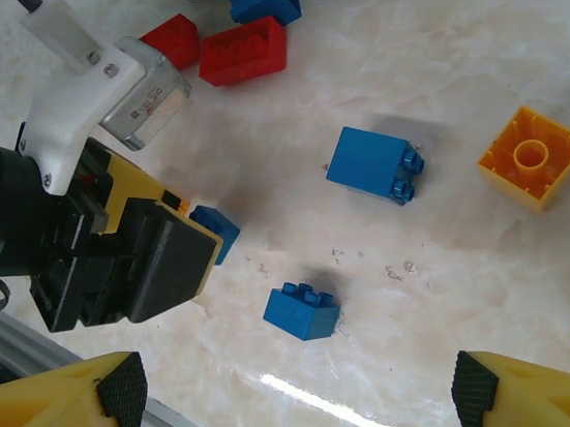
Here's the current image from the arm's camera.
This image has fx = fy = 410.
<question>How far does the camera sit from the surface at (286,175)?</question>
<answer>The depth is 282mm.</answer>
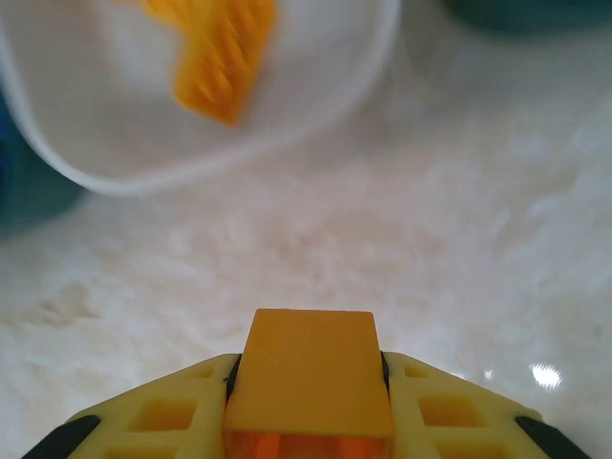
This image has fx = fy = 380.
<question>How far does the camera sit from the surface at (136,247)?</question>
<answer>The depth is 231mm.</answer>
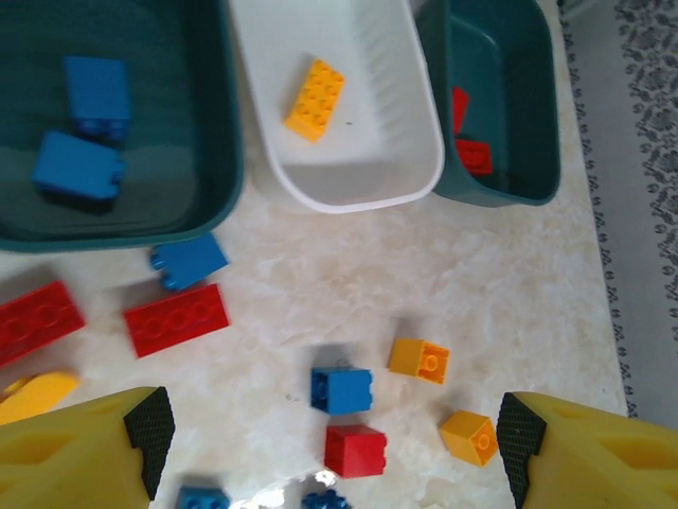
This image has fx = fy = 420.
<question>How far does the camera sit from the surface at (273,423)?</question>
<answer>The depth is 323mm.</answer>
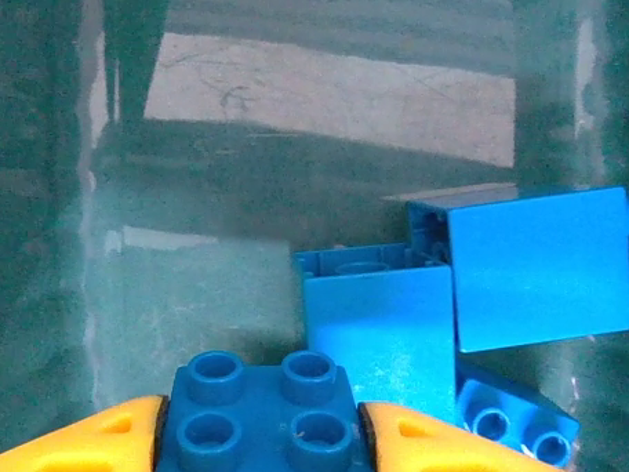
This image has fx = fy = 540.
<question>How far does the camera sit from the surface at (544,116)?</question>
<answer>The depth is 148mm.</answer>
